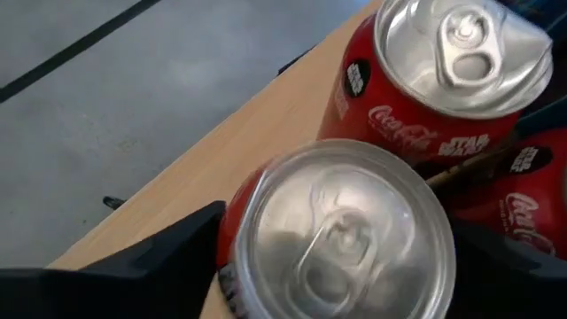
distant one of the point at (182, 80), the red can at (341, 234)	The point at (182, 80)
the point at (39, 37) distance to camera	139.9 centimetres
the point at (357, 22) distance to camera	24.6 centimetres
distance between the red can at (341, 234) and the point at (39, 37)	191.9 centimetres
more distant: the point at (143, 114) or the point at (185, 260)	The point at (143, 114)
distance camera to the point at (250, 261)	6.7 centimetres
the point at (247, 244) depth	6.8 centimetres
